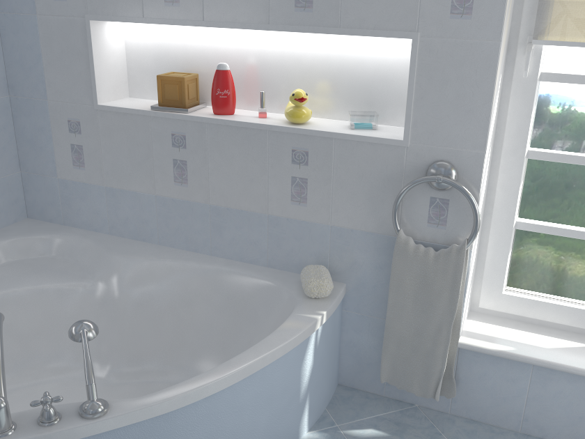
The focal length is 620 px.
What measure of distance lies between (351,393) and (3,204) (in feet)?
5.57

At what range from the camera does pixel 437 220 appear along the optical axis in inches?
81.3

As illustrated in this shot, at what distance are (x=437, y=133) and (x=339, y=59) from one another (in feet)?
1.61

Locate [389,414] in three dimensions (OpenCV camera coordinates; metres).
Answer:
(0.36, 0.72, 2.27)

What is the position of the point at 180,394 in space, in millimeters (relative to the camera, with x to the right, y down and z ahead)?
(-300, 466, 1642)

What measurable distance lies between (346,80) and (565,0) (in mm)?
751

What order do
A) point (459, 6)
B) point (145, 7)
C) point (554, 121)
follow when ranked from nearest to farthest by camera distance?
point (459, 6), point (554, 121), point (145, 7)

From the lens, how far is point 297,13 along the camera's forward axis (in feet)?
6.70

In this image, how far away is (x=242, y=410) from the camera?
6.00 ft

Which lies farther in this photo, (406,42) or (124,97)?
(124,97)

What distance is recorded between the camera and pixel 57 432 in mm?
1500

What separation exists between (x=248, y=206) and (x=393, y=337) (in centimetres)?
73

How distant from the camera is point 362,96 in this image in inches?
88.0

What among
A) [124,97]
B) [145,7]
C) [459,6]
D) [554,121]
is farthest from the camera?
[124,97]

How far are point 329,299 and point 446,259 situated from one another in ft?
1.42

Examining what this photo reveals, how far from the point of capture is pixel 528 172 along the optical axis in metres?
2.09

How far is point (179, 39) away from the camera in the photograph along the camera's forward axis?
247 cm

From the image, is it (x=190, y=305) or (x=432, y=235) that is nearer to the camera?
(x=432, y=235)

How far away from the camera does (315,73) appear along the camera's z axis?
228 cm

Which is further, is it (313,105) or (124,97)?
(124,97)

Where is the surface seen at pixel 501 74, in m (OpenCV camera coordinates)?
(0.66, -0.46, 1.95)

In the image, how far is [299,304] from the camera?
7.00 ft

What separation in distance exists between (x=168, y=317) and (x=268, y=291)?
0.43 metres
